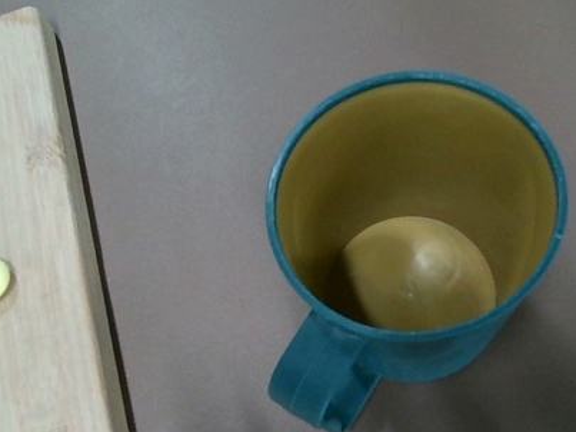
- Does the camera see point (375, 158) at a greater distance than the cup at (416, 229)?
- no
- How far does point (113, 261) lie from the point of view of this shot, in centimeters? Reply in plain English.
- Point (113, 261) sits 27.2cm from the camera.
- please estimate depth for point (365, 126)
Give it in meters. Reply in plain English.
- Point (365, 126) lies at roughly 0.184m from the camera.
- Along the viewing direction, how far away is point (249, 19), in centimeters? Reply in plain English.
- From where the picture was taken, point (249, 19) is about 32.7cm away.
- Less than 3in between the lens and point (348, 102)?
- no
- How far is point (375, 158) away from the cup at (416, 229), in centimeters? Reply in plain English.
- The distance from point (375, 158) to the cup at (416, 229) is 5.8cm.
